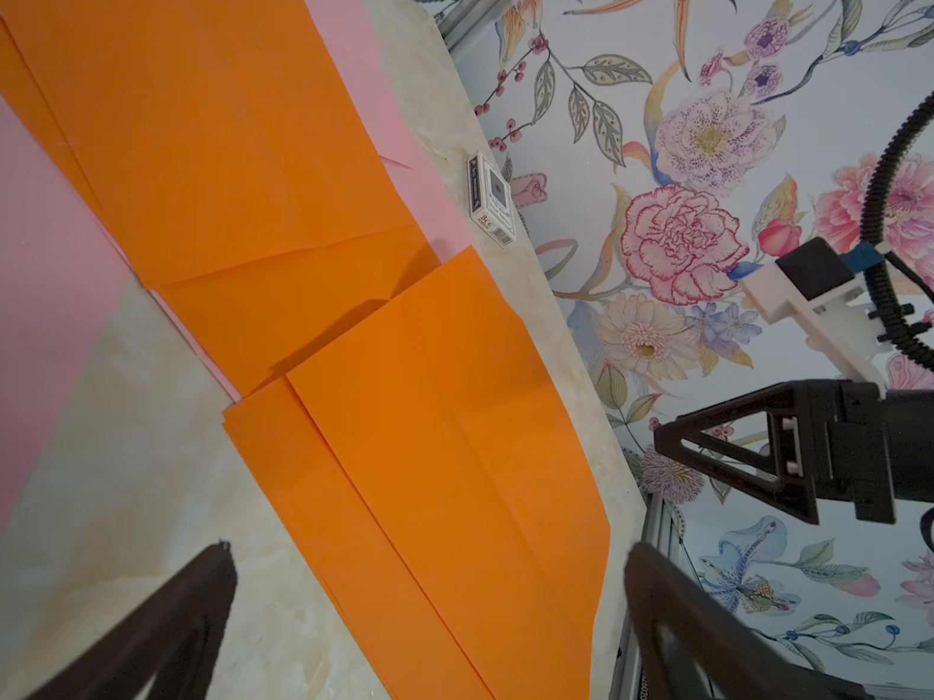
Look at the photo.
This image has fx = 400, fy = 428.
Quick one: gripper-relative move to the small white card box seen at (491, 197), all three components? Reply in plain English.
In gripper coordinates, the offset from the fingertips to the small white card box seen at (491, 197) is 0.07 meters right, 0.02 meters up and 0.40 meters forward.
